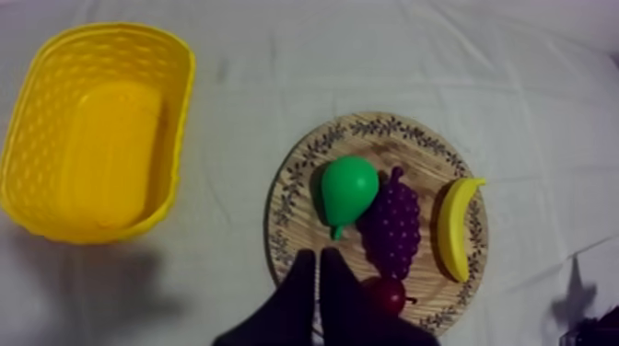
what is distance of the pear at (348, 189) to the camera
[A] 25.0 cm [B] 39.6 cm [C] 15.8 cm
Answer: B
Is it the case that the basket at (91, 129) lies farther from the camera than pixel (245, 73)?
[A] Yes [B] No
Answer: B
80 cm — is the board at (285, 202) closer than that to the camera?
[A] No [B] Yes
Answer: B
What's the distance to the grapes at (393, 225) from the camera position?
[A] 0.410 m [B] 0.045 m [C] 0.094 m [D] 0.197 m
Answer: A
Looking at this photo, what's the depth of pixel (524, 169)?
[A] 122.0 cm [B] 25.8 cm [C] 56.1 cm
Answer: C
